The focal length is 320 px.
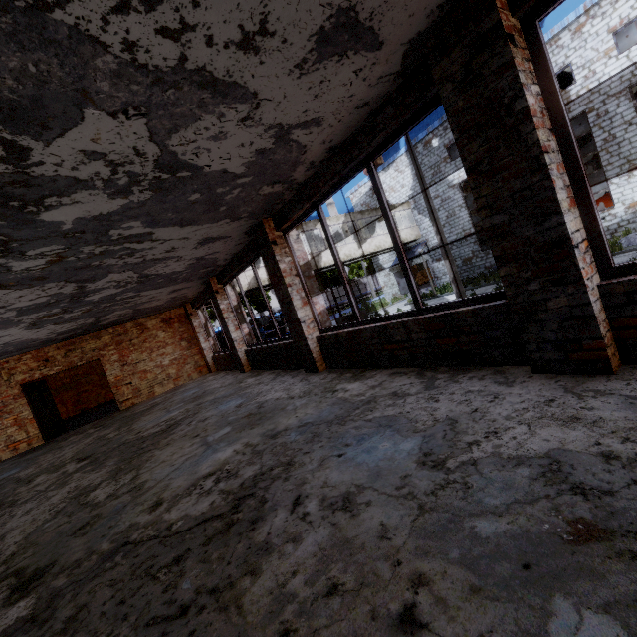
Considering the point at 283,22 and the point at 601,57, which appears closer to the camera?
the point at 283,22

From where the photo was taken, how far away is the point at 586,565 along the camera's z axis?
1.27 meters

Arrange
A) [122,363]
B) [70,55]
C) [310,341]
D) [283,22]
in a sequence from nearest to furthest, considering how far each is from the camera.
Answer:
[70,55] → [283,22] → [310,341] → [122,363]

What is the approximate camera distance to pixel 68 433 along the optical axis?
1136cm

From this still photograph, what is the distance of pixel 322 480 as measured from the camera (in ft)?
8.38

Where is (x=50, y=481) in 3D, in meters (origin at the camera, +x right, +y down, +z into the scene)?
(-4.76, 2.89, 5.65)

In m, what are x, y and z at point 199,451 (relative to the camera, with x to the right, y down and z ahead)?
(-1.61, 1.80, 4.32)

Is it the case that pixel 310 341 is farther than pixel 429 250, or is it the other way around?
pixel 429 250

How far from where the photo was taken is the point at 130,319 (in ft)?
41.4

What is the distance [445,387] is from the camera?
346cm

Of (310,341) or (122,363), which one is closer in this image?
(310,341)

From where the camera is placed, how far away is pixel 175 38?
6.52 feet

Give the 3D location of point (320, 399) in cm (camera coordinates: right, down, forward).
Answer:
(4, 118, 463)

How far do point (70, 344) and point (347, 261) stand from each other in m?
16.1

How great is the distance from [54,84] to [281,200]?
12.1 feet

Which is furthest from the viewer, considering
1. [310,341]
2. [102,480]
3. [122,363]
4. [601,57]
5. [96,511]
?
[601,57]

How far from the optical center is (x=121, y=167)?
305 centimetres

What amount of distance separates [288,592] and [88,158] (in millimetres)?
3534

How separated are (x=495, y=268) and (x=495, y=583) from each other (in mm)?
23104

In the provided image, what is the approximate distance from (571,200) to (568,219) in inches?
8.7

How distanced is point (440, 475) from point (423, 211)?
26198 mm

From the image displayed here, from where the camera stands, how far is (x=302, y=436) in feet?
11.7

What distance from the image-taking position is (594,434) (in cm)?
196
